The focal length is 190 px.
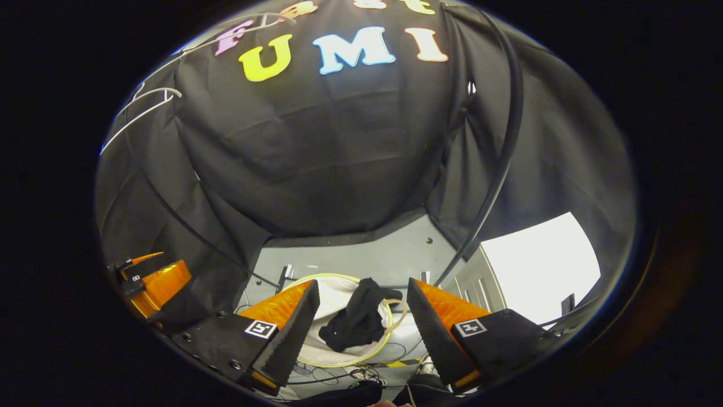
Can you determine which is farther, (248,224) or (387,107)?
(248,224)

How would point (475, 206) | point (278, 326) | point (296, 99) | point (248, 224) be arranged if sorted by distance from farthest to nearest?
1. point (248, 224)
2. point (475, 206)
3. point (296, 99)
4. point (278, 326)

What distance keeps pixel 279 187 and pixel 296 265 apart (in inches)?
21.69

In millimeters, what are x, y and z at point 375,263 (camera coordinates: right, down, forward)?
(63, 352, 960)

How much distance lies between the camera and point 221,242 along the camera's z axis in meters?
0.841

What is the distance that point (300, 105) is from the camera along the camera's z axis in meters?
0.659

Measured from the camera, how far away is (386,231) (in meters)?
1.108

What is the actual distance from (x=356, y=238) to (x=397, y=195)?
0.389m

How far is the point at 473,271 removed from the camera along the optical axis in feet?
1.307

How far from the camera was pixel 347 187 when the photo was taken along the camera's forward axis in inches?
36.66

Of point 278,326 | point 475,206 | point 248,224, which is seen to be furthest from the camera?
point 248,224

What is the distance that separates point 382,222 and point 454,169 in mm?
573

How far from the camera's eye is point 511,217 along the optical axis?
0.663 meters

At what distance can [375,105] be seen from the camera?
0.681 meters

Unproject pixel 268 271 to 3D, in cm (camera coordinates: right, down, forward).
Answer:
(-63.6, 47.8, 100.5)

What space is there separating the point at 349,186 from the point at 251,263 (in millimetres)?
929

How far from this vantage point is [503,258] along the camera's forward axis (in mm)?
321

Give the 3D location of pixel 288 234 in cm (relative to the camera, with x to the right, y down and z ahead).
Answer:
(-50.3, 20.0, 112.3)

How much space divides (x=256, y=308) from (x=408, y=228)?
107.7 centimetres

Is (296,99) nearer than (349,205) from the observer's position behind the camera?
Yes

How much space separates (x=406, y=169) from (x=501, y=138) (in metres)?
0.526

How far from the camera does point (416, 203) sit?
1.134m

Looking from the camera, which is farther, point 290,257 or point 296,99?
point 290,257
